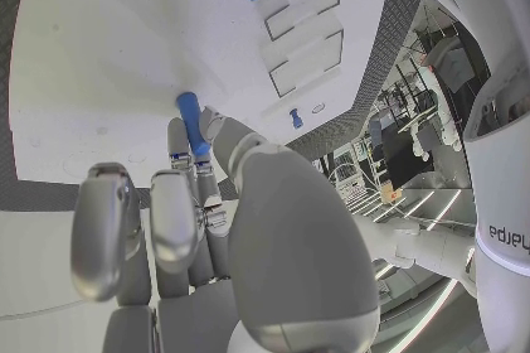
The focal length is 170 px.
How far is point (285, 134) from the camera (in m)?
0.29
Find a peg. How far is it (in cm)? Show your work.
Position in the image: (189, 122)
Edges: (184, 92), (201, 155)
Apparent size = sqrt((201 - 184)**2 + (155 - 92)**2) = 65 px
Actual size ~ 4.7 cm
Distance = focal length * actual size / apparent size = 170 * 4.7 / 65 = 12.3 cm
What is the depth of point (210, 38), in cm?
9.9
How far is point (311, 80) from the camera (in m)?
0.17
